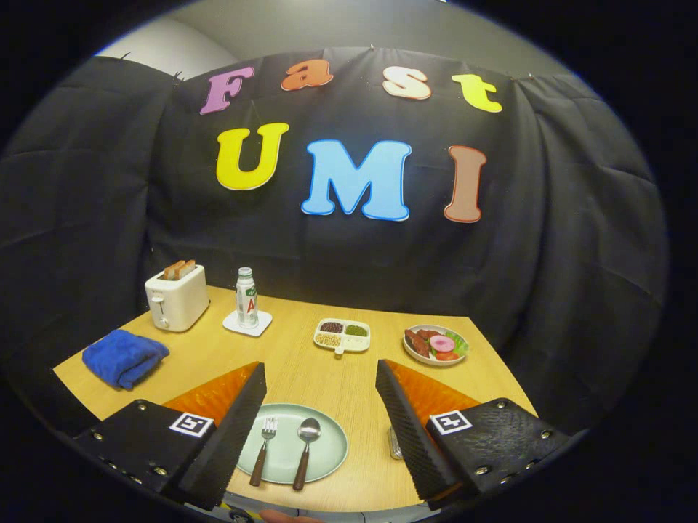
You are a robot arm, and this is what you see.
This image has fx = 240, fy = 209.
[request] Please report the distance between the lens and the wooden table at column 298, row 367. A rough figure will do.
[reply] The depth is 51 centimetres.
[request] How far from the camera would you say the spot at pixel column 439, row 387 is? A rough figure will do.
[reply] Its depth is about 11 centimetres.
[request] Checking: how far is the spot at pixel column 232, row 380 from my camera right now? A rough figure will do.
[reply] Its depth is about 11 centimetres.
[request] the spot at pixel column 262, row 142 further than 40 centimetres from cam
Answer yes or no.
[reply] Yes.
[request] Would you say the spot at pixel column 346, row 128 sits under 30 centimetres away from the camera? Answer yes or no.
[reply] No.
